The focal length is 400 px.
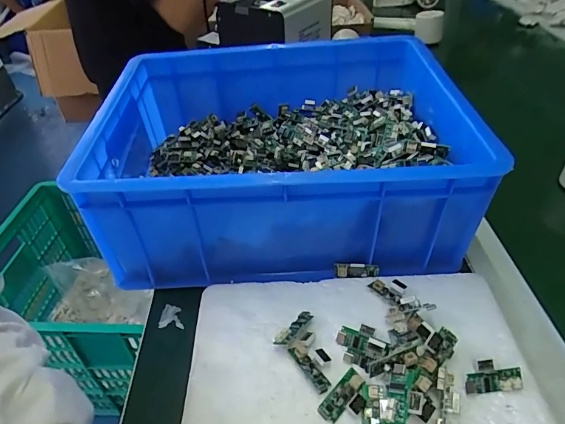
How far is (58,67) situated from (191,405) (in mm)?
1261

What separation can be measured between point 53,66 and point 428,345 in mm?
1355

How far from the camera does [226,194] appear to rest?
0.296 m

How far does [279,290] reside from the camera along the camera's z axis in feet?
1.158

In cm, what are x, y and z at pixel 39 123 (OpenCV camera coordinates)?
(-130.3, -47.4, 213.8)

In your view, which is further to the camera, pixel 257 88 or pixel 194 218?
pixel 257 88

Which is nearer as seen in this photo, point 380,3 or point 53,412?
point 53,412

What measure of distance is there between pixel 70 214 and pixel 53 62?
1.567 feet

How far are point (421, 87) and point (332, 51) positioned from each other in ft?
0.355

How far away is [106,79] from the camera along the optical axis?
930 mm

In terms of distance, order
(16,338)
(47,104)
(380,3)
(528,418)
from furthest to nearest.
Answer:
(47,104) > (380,3) > (16,338) > (528,418)

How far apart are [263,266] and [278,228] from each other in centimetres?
5.4

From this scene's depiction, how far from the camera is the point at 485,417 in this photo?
26.5 cm

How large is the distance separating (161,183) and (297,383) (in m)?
0.175

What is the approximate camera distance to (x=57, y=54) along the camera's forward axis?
1.200 meters

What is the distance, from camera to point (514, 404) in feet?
0.879

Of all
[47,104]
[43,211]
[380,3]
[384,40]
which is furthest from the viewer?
[47,104]

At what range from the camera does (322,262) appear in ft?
1.213

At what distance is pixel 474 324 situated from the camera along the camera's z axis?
31.7 cm

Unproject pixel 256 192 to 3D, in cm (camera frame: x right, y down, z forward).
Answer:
(-1.9, -1.5, 29.3)

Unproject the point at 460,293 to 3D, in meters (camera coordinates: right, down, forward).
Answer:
(0.152, 0.070, 0.341)

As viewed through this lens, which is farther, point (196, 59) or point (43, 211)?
point (43, 211)

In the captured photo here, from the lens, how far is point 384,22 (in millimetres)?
881
